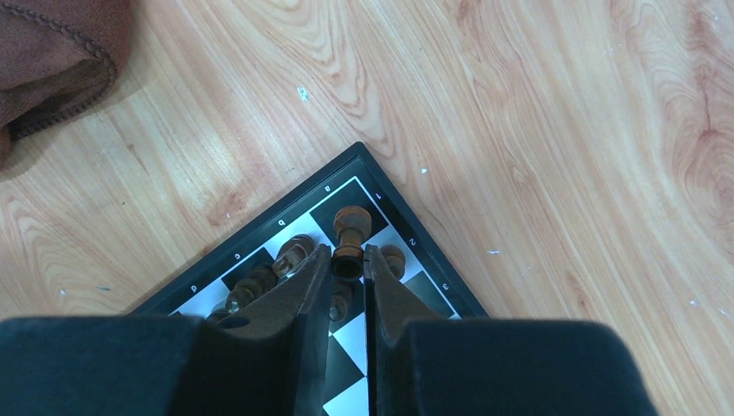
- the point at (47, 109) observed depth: 21.1 cm.
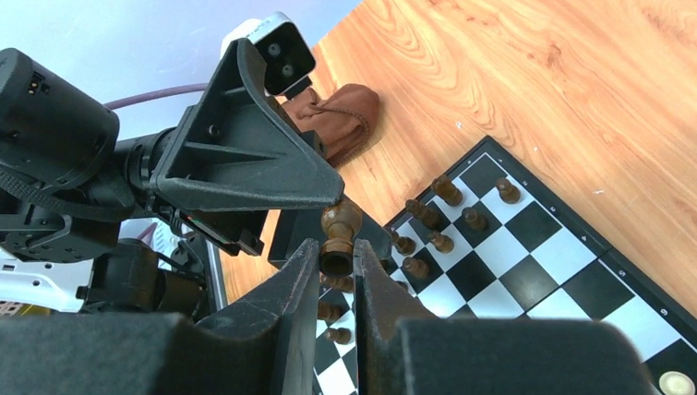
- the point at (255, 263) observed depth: 50.6 cm.
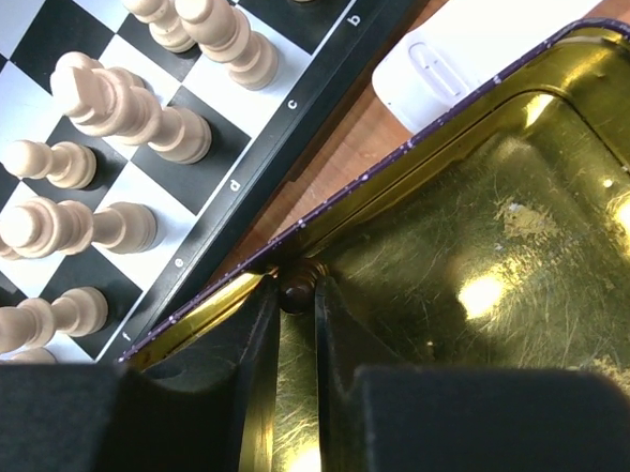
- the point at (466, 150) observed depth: 13.9 cm.
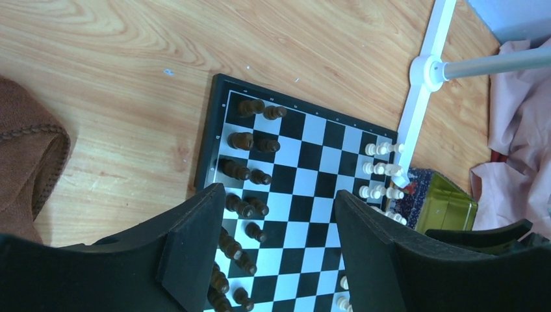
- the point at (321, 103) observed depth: 35.7 cm.
